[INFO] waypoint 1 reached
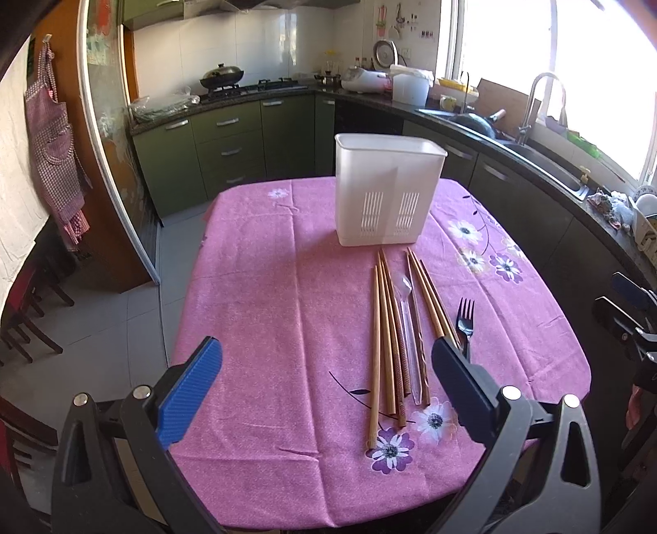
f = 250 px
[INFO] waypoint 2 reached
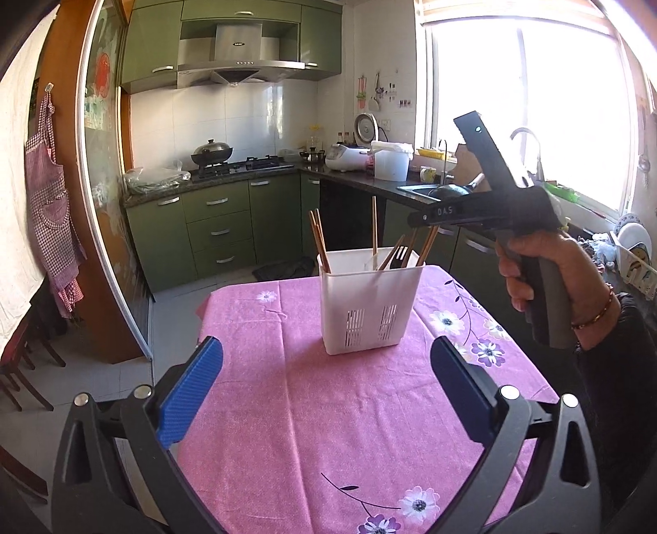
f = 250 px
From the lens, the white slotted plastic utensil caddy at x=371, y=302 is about 343 mm away.
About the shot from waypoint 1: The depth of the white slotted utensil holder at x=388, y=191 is 314 mm.
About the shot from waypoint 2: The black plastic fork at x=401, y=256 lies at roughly 375 mm from the camera.
